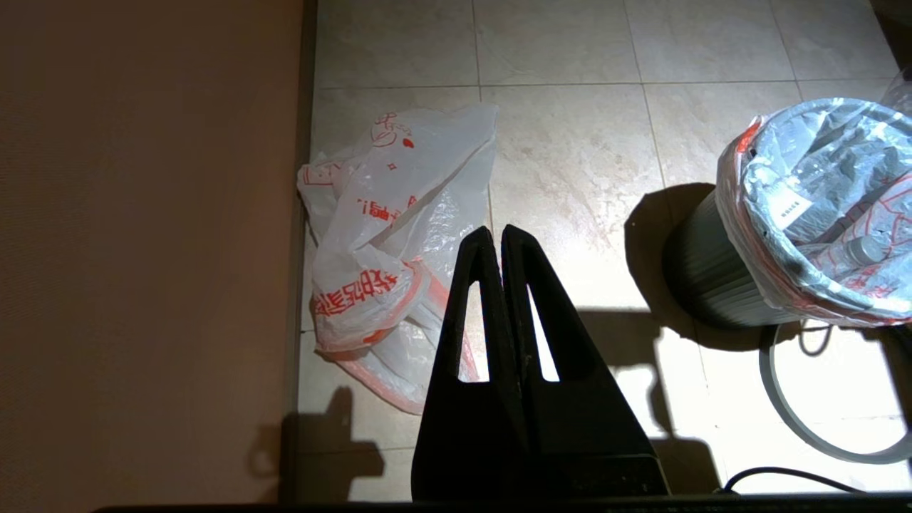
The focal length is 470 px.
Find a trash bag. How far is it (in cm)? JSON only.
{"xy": [394, 194], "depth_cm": 55.8}
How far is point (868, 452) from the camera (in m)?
0.686
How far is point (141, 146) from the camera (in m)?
0.340
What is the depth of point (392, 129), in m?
0.619
